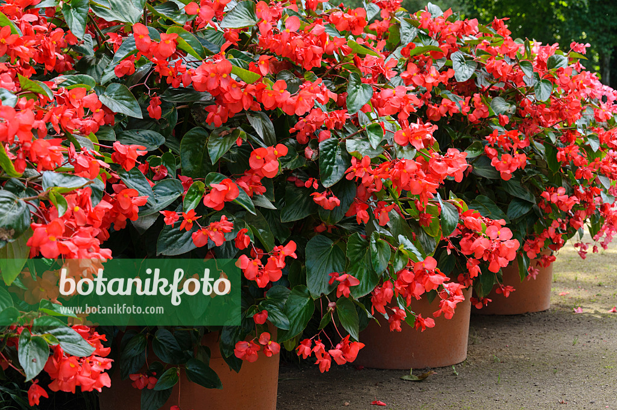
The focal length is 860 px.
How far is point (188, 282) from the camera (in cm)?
196.1
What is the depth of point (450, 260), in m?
2.675
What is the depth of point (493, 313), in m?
3.600
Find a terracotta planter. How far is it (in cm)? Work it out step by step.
Pixel: (418, 342)
Endpoints: (358, 357), (467, 327)
Span in the image = sqrt((467 - 358)^2 + (357 - 327)^2) = 113 px
Real span ≈ 38.0 cm
Depth = focal length * real span / span in the image = 860 * 38.0 / 113 = 289.2 cm
